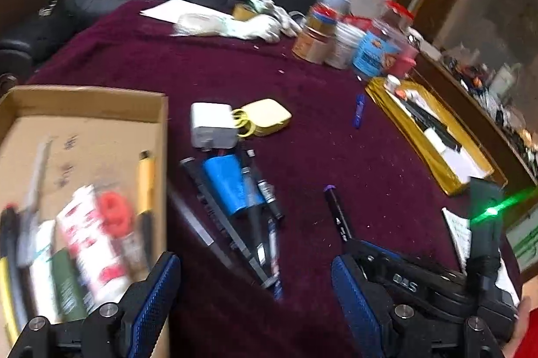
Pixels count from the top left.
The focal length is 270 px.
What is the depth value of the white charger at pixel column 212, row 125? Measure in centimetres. Approximately 27.8 centimetres.
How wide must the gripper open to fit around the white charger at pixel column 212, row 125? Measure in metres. Approximately 0.048 metres.
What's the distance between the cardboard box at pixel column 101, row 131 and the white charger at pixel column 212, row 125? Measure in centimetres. Approximately 12.5 centimetres.
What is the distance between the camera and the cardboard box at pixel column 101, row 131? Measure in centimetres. Approximately 25.4 centimetres.
